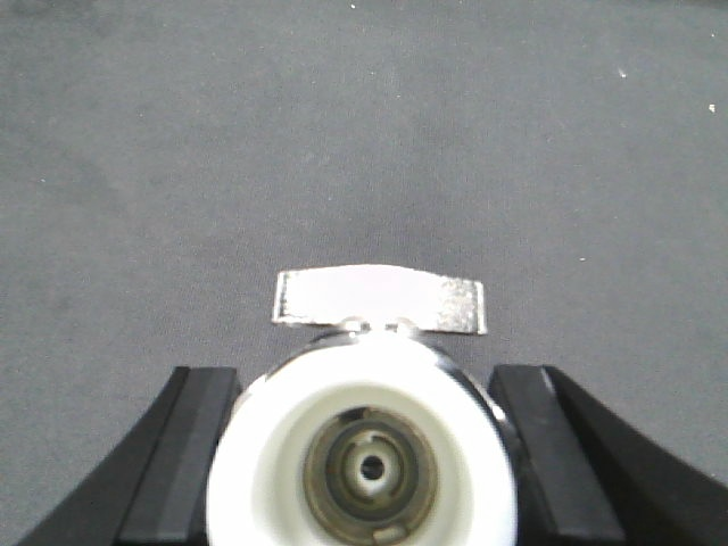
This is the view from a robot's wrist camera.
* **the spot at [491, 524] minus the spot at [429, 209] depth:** -43.9 cm
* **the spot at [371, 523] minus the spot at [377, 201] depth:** -42.3 cm
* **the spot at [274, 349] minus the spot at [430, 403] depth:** 34.9 cm
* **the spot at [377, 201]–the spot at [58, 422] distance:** 31.0 cm
